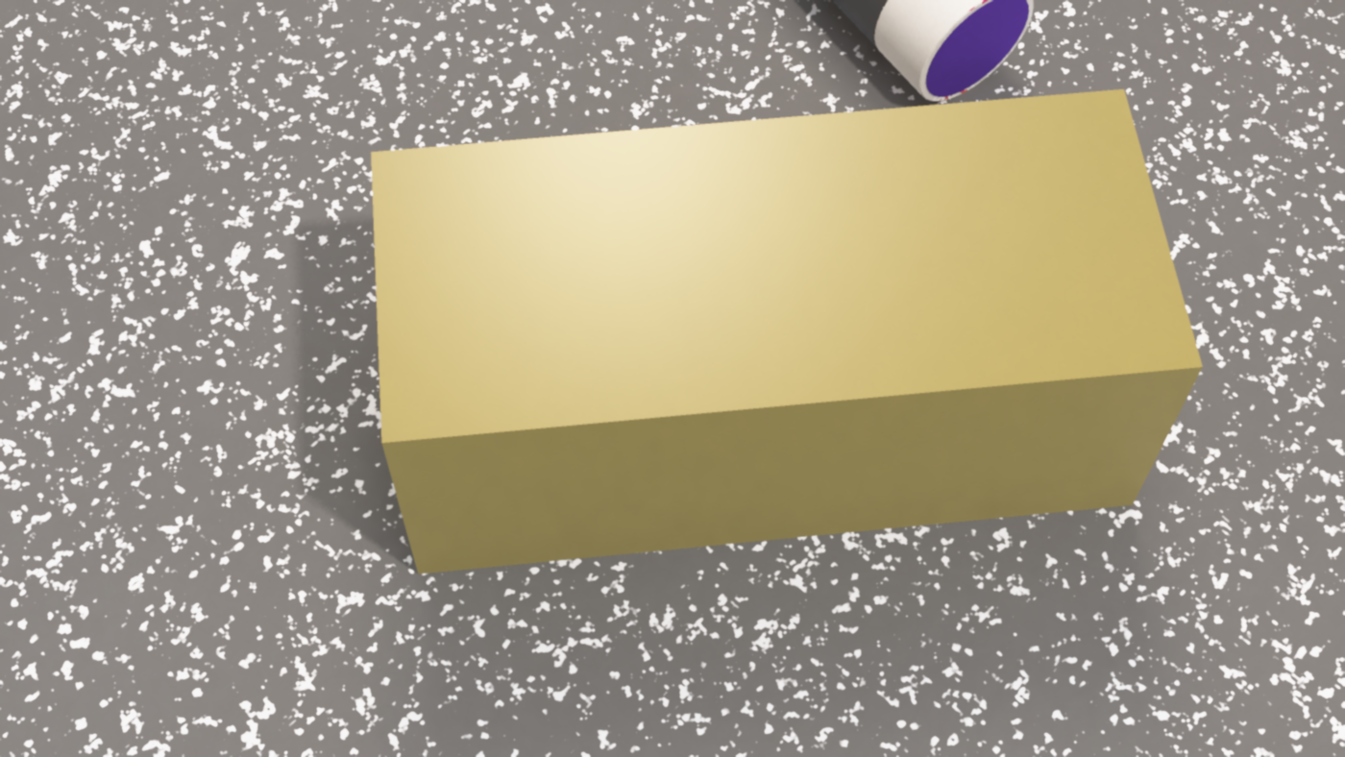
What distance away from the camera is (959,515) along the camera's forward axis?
0.999 feet

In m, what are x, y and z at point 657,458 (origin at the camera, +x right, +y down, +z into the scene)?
(-0.002, 0.012, 0.275)

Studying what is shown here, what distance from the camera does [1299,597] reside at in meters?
0.30

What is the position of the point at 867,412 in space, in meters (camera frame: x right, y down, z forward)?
(0.028, 0.005, 0.270)

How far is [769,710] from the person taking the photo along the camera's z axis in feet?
0.95

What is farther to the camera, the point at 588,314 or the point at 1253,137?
the point at 1253,137

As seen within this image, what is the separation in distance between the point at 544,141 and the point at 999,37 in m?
0.10

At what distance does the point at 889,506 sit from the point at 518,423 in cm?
6.7

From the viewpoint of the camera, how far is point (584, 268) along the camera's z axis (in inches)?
10.87

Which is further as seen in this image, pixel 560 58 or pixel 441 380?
pixel 560 58

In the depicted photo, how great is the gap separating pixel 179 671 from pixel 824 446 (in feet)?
0.35

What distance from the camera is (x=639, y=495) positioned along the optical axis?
0.28m

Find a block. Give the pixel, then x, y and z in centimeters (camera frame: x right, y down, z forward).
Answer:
[772,329], at (1.4, -0.7, 27.1)

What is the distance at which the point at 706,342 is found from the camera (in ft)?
0.89

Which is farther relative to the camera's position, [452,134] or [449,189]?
[452,134]

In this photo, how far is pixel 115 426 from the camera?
31.4cm

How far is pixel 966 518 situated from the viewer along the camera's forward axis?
306 mm

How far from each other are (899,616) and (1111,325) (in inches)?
2.33
